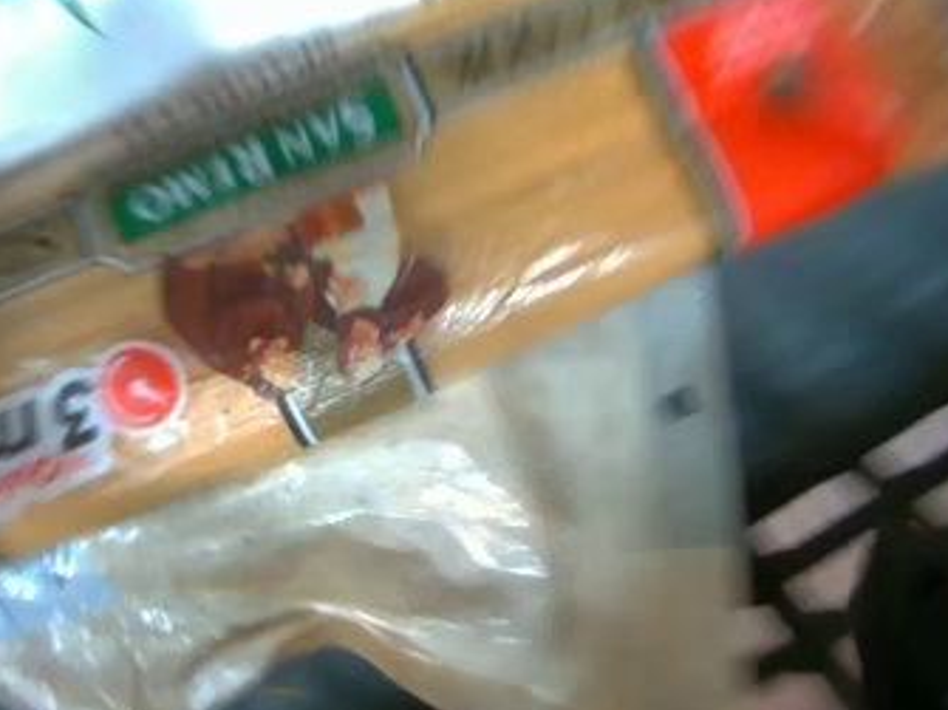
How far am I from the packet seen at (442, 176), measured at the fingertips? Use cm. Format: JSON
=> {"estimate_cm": 11.9}
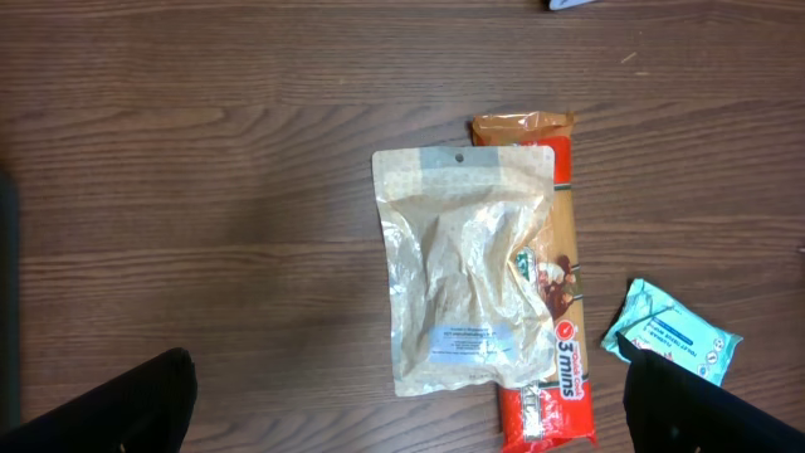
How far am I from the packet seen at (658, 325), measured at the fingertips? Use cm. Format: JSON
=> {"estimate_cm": 39.6}
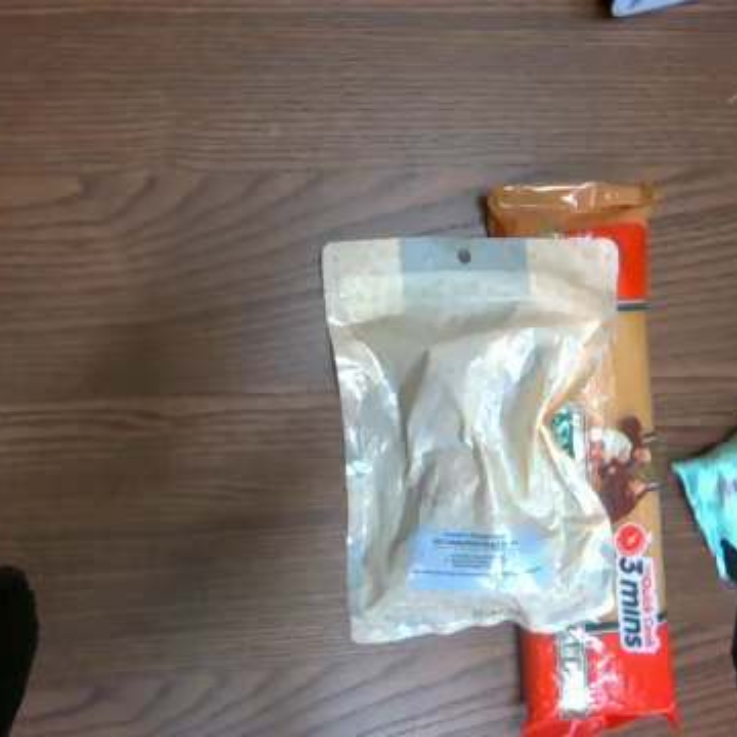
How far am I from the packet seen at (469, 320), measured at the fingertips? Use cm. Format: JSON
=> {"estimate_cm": 28.9}
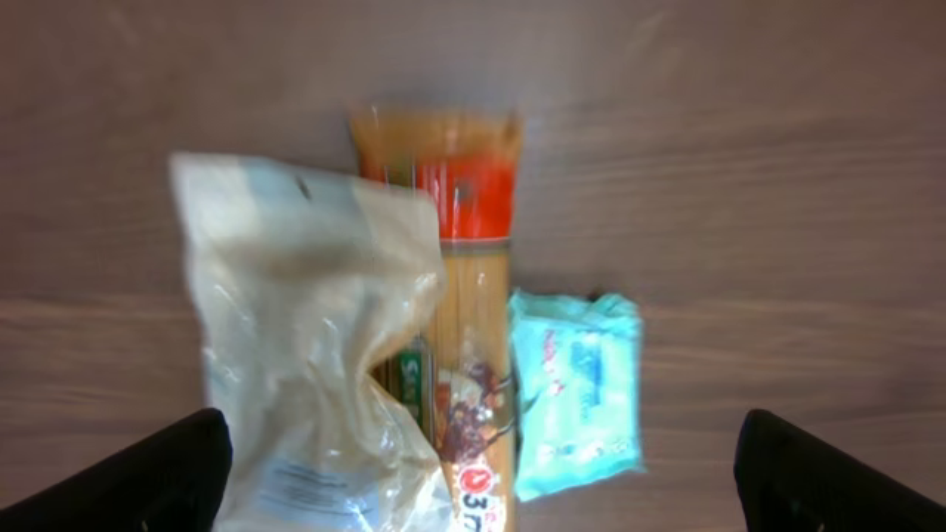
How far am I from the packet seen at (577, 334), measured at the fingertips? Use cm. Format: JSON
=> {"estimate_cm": 20.0}
